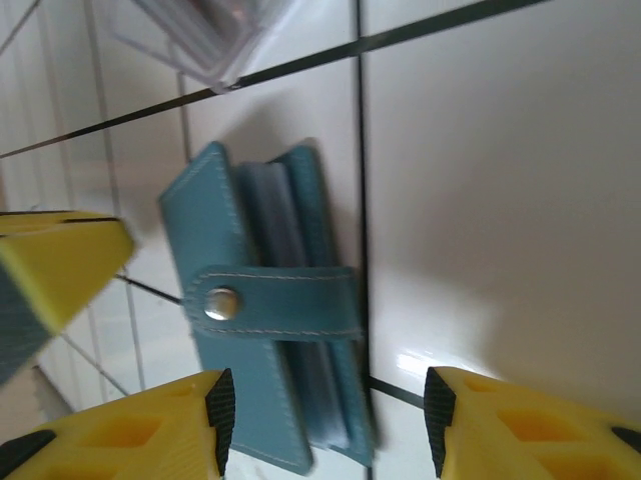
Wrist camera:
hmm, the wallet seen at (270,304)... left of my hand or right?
left
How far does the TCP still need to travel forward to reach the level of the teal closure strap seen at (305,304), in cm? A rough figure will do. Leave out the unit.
2
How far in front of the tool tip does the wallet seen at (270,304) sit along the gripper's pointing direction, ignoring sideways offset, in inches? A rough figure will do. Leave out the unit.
1
